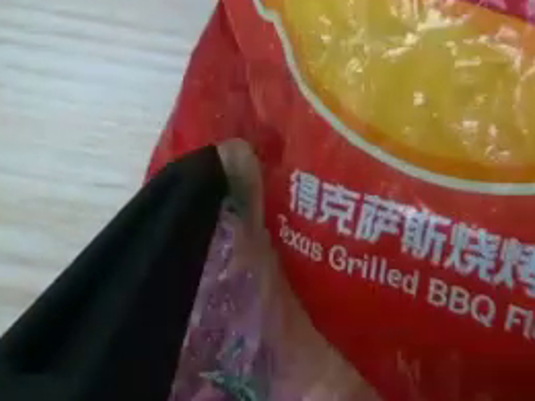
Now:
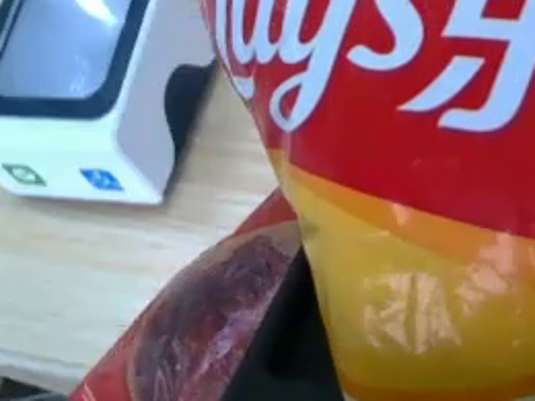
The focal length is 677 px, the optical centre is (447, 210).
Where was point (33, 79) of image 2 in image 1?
out of view
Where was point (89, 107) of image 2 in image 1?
out of view
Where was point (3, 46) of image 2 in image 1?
out of view
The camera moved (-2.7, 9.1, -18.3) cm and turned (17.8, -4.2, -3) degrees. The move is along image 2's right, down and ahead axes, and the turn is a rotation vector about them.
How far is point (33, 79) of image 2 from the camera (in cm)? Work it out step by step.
Same point in image 1: out of view, so can't triangulate
Estimated depth ≈ 32.4 cm
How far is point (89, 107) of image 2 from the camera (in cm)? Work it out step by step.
Same point in image 1: out of view, so can't triangulate
Estimated depth ≈ 31.0 cm
